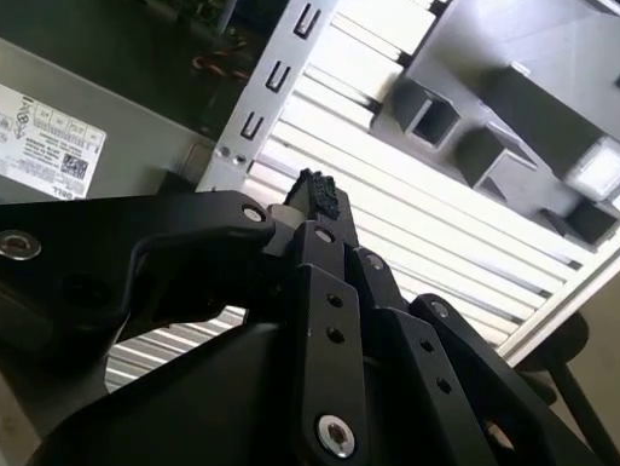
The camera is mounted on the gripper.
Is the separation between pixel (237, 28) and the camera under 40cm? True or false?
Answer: true
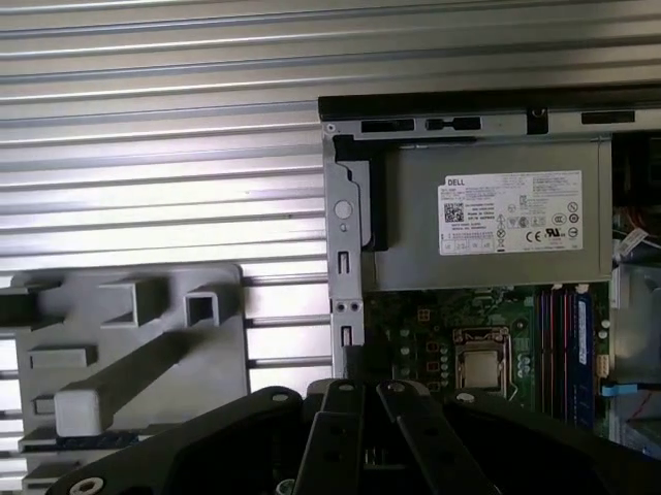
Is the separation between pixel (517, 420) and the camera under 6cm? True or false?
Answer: false
